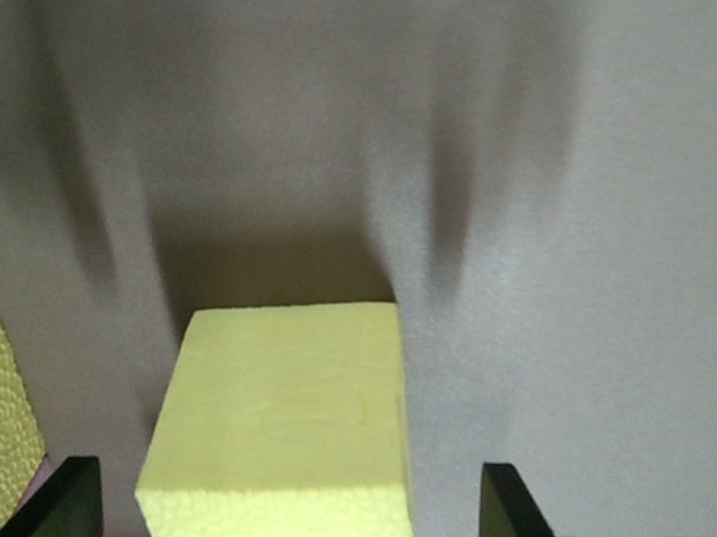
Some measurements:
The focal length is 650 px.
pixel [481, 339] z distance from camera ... 185 mm
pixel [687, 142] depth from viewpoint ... 151 mm
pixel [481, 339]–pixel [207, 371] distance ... 77 mm
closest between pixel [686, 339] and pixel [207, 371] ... Pixel [207, 371]
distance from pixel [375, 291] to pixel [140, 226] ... 65 mm
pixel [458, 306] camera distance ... 179 mm
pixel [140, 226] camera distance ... 167 mm
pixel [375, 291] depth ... 176 mm
